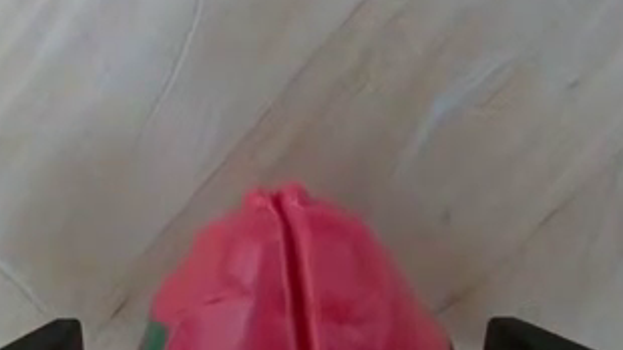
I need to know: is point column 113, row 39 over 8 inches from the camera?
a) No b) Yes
a
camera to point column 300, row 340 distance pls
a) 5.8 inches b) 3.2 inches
b
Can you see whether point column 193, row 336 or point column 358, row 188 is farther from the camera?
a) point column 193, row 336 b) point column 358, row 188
b
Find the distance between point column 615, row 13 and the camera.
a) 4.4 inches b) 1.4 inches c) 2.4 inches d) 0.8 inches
a
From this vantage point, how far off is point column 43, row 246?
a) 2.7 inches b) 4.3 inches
b
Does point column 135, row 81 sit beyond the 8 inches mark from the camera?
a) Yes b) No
b
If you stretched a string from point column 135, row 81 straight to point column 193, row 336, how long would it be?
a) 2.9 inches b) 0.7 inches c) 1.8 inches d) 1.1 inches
c
